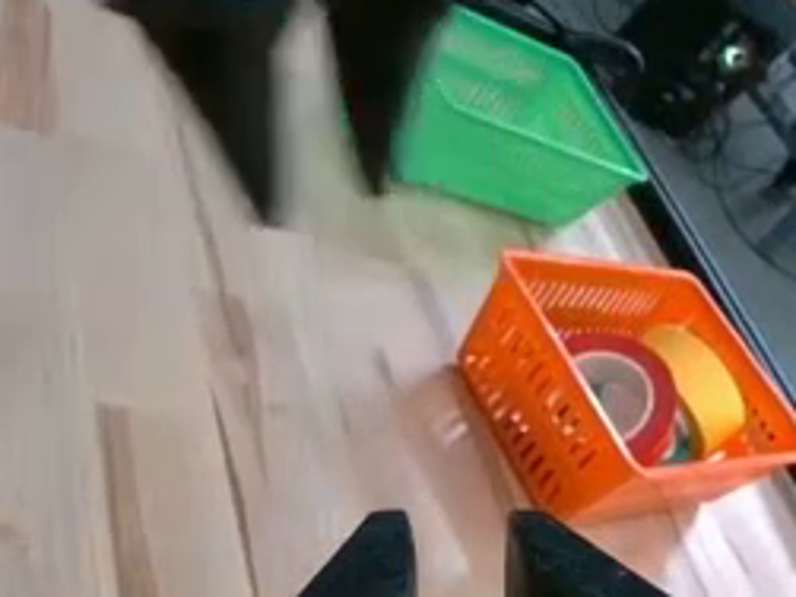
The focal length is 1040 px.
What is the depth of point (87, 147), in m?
0.409
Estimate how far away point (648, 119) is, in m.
3.672
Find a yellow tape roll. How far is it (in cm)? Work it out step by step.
Pixel: (711, 395)
Endpoints: (672, 328), (731, 440)
Span in the image = sqrt((731 - 672)**2 + (440 - 328)**2) = 127 px
Actual span ~ 5.7 cm
Distance from the camera = focal length * actual span / span in the image = 1040 * 5.7 / 127 = 46.7 cm
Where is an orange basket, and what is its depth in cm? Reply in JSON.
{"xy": [569, 430], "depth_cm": 40.3}
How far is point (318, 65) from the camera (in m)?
0.565
